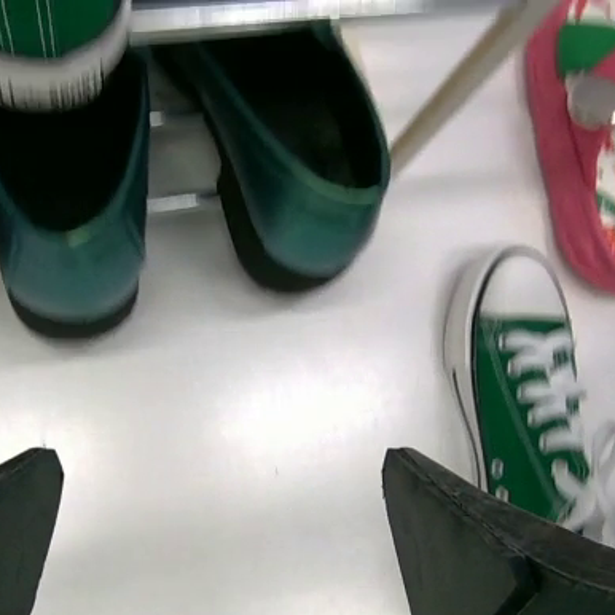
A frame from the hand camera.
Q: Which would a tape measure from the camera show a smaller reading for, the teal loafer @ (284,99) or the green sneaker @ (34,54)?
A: the green sneaker
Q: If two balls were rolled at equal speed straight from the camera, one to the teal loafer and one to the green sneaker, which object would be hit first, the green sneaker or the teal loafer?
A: the green sneaker
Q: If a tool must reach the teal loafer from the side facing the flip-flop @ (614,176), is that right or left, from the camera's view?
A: right
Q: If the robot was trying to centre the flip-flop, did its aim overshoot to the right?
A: no
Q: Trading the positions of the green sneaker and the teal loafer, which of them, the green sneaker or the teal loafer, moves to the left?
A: the teal loafer
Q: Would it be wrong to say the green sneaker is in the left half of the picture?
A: no
